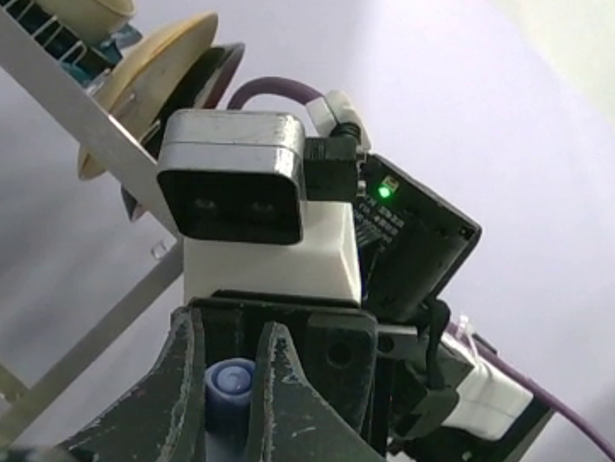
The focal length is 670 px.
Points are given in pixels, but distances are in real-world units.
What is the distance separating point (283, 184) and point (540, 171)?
0.821 meters

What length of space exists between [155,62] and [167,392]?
1.730 ft

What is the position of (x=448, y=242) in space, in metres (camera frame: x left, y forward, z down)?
(-0.057, 0.273, 0.005)

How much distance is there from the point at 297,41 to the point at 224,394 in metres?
0.881

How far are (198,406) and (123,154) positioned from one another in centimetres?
44.6

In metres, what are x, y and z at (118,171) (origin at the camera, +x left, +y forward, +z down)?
(0.147, 0.513, -0.046)

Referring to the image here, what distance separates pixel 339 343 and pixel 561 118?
85.4cm

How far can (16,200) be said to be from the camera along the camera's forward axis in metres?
0.872

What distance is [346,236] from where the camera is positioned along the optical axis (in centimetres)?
21.7

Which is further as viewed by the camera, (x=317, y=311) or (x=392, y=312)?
(x=392, y=312)

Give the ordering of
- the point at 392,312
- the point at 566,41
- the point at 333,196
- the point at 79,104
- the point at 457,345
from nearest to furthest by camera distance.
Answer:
1. the point at 333,196
2. the point at 392,312
3. the point at 457,345
4. the point at 79,104
5. the point at 566,41

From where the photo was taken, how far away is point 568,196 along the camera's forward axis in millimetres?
935

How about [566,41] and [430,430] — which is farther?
[566,41]

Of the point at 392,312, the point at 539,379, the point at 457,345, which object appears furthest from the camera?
the point at 539,379

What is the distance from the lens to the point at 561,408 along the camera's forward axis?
533 millimetres

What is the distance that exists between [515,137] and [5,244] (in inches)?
27.80

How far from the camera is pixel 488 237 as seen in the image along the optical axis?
3.015ft

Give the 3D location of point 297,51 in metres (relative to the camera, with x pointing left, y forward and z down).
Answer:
(0.015, 0.933, -0.247)

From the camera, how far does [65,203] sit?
0.873 metres

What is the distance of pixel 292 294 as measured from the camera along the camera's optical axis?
217 mm

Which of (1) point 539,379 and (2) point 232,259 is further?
(1) point 539,379

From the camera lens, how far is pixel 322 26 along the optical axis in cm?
94.2

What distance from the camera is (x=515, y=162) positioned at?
36.82 inches
